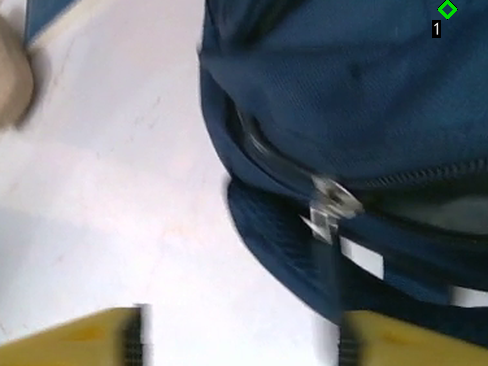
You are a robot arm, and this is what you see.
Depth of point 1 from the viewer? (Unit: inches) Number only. 6.3
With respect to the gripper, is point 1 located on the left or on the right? right
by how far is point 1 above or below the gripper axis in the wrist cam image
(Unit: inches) up by 1.6
